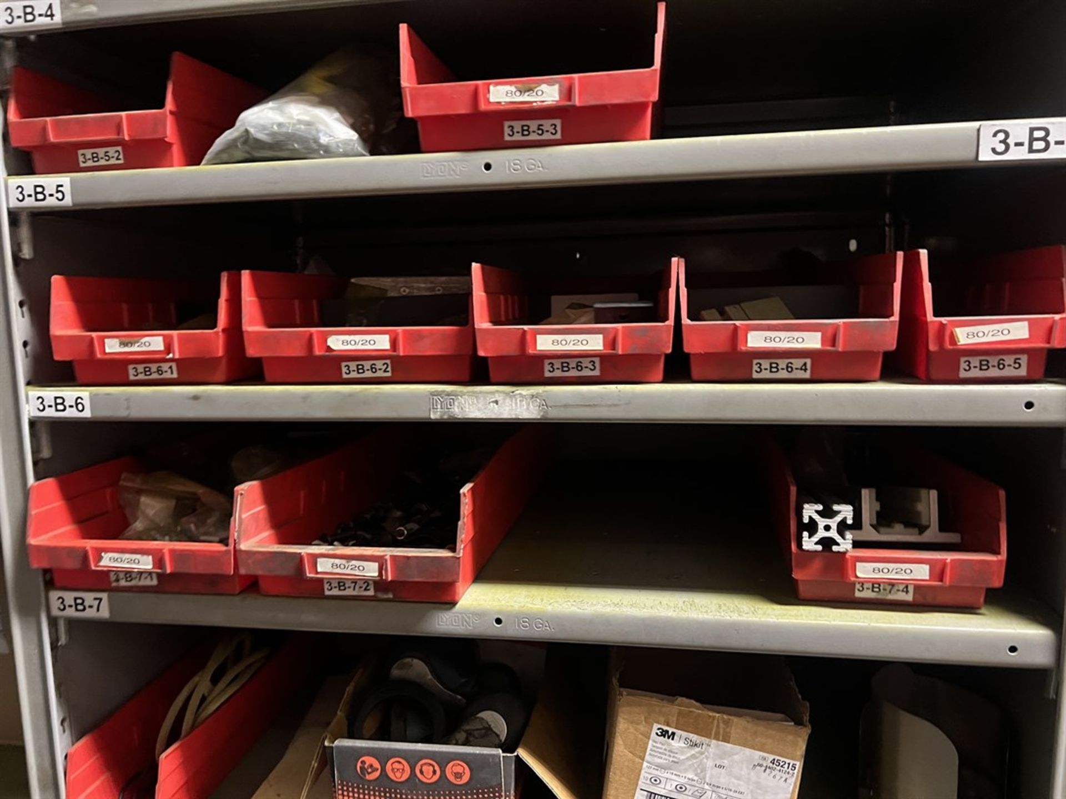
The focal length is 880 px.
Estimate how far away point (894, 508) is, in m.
0.820
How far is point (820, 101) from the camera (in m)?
1.053
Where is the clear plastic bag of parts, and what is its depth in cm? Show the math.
Pixel: (321, 114)
Edges: (204, 159), (398, 84)
Apparent size = √((398 - 204)² + (159 - 84)²) = 208 px
True size ≈ 18.7 cm
Depth = focal length · true size / apparent size = 880 · 18.7 / 208 = 79.1 cm
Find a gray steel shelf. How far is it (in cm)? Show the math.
Pixel: (546, 166)
Edges: (76, 188), (971, 144)
Apparent size = √((971 - 76)² + (188 - 144)²) = 896 px
True size ≈ 73.5 cm
Depth = focal length · true size / apparent size = 880 · 73.5 / 896 = 72.2 cm
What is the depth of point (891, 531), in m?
0.777
